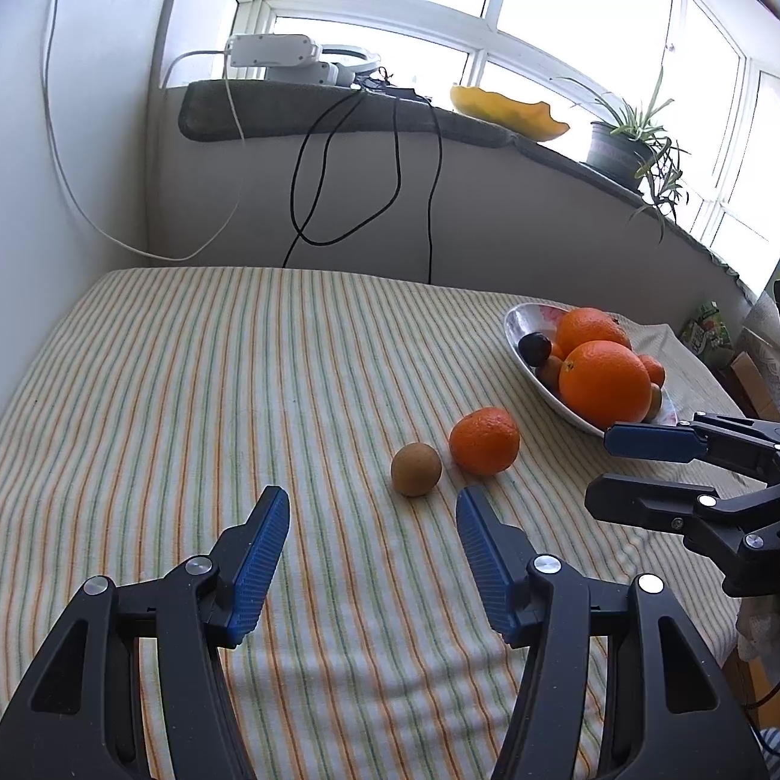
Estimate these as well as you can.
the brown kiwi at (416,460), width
Maybe 1.0 inches.
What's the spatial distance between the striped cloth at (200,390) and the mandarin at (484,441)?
About 6.4 inches.
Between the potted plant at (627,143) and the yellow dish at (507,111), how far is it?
Roughly 10.6 inches.
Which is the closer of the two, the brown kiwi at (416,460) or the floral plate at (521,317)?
The brown kiwi, by the look of it.
